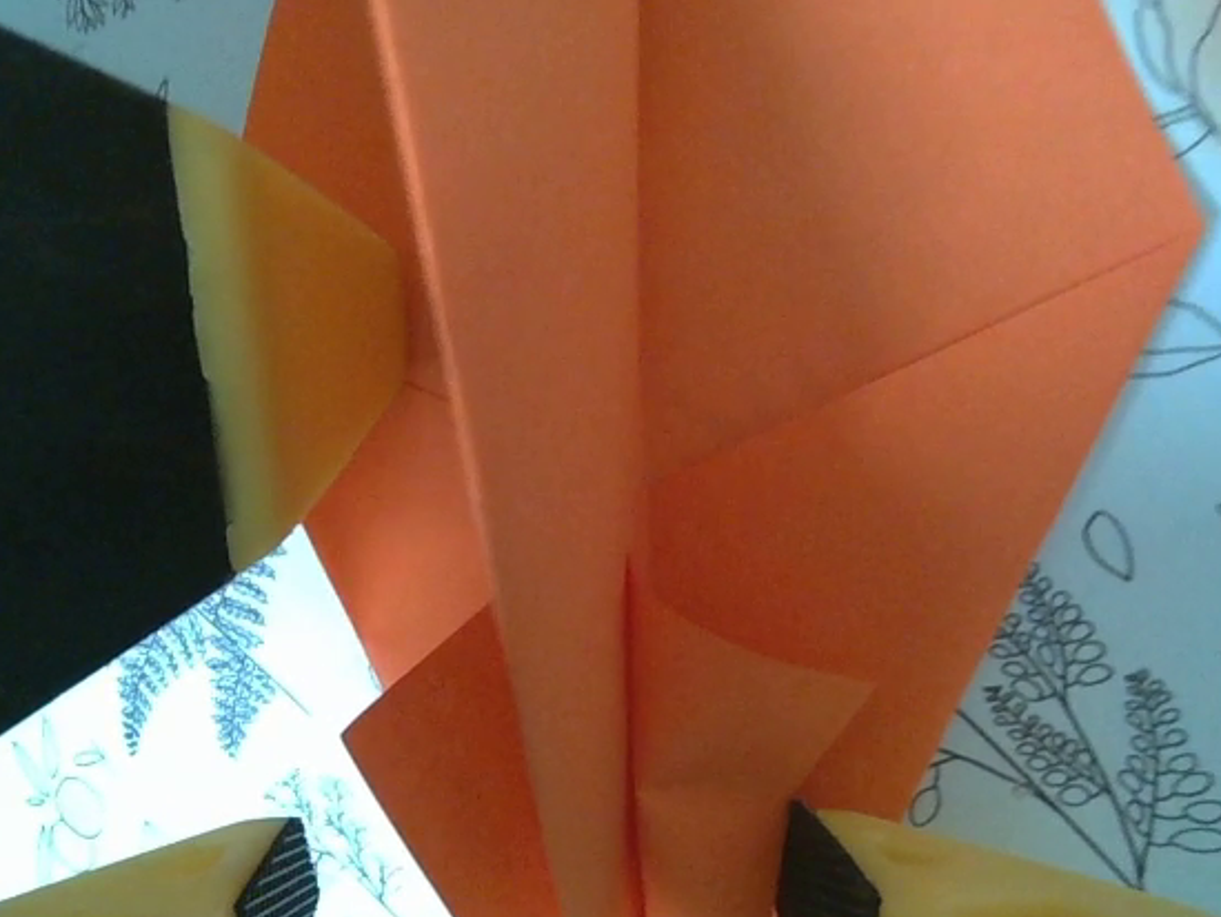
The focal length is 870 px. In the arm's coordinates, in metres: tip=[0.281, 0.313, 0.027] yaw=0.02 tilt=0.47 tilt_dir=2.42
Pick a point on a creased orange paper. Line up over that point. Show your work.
Creased orange paper: at (793, 278)
Going straight down, the gripper lands at: (548, 853)
Error right in the image ≈ 0.023 m
Error up in the image ≈ 0.061 m
Image right, in the arm's axes = (cos(yaw), sin(yaw)) = (cos(0.02), sin(0.02)) = (1.000, 0.020)
Image up, in the arm's axes = (-sin(yaw), cos(yaw)) = (-0.020, 1.000)
Move = error right × image right + error up × image up = 0.023 × (1.000, 0.020) + 0.061 × (-0.020, 1.000) = (0.022, 0.061) m
New position = tip + move = (0.281, 0.313) + (0.022, 0.061) = (0.303, 0.374) m
Distance to move = √(0.022² + 0.061²) = 0.065 m
Lined up already (within 0.02 m)? 0.065 ≥ 0.02, so no
